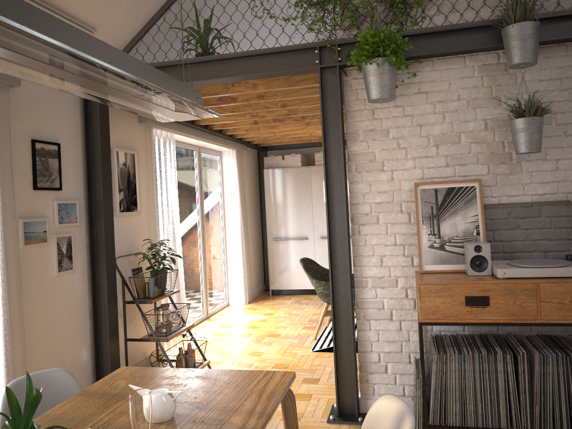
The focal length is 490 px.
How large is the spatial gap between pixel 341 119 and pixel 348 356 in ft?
5.22

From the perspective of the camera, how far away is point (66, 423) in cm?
165

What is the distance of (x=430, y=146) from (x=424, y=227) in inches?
20.9

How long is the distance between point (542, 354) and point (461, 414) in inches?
21.9

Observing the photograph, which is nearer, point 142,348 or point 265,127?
point 142,348

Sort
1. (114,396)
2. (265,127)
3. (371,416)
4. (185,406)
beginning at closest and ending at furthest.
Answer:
(371,416) < (185,406) < (114,396) < (265,127)

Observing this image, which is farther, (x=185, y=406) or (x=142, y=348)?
(x=142, y=348)

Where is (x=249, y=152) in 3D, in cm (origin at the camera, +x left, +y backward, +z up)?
(58, -791, 65)

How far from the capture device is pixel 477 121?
125 inches

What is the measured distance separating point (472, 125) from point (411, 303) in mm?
1222

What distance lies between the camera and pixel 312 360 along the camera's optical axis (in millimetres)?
4537

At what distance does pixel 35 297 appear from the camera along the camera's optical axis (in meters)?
3.22

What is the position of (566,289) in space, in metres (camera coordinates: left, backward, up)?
(-1.50, -2.64, -0.51)

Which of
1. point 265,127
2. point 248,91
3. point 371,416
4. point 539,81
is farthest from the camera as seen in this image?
point 265,127

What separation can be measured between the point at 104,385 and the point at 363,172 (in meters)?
2.06

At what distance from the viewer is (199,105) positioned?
188cm

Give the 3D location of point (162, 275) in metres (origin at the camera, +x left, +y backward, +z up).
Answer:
(1.05, -4.24, -0.70)

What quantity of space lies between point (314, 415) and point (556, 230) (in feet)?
6.46

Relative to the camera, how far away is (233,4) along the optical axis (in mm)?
4325

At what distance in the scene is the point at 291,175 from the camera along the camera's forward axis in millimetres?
7733

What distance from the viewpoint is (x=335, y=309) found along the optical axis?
132 inches

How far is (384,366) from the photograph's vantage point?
3.31 metres

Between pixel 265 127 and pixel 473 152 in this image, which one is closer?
pixel 473 152
